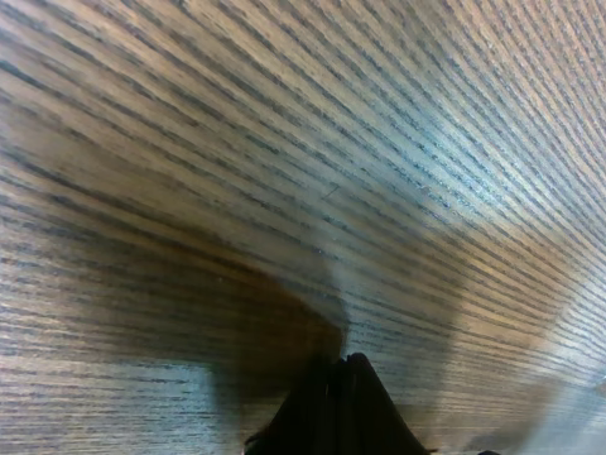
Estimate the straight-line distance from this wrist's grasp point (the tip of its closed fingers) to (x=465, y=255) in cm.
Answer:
4.2

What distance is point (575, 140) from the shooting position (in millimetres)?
92

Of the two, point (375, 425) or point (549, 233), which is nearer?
point (375, 425)

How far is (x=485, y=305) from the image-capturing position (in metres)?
0.113

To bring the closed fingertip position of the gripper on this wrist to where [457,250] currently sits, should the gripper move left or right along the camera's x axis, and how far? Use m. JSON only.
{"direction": "right", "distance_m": 0.029}

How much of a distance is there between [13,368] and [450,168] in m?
0.083

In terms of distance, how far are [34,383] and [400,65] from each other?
78mm

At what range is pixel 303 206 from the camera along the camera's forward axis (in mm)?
72

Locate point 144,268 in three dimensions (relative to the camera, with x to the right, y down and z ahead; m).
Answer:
(-0.025, 0.006, 0.067)

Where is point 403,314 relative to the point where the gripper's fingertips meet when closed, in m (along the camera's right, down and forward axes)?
(0.017, -0.013, 0.005)

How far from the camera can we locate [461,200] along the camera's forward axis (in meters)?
0.087

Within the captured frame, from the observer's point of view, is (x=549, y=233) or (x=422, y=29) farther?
(x=549, y=233)

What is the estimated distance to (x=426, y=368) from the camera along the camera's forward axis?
0.383 feet

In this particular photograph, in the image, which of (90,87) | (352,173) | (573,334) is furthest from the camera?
(573,334)

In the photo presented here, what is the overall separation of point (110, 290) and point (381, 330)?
0.200 ft

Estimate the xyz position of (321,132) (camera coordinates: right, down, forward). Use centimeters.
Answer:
(0.3, -1.5, 6.6)

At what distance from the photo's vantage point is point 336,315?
0.294ft

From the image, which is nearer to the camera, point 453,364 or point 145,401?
point 145,401

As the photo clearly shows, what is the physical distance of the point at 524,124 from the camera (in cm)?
8.3

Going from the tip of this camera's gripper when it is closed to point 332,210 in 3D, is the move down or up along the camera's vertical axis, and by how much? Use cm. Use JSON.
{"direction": "up", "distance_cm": 3.7}

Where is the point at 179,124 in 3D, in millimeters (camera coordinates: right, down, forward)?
(-17, -14, 58)

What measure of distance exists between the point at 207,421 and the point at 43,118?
6.8cm

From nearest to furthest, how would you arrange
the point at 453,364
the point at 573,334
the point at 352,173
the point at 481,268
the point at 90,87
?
the point at 90,87
the point at 352,173
the point at 481,268
the point at 453,364
the point at 573,334

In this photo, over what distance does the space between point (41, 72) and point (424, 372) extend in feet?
0.370

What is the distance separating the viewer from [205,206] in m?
0.065

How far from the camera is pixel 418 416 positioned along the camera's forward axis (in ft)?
0.428
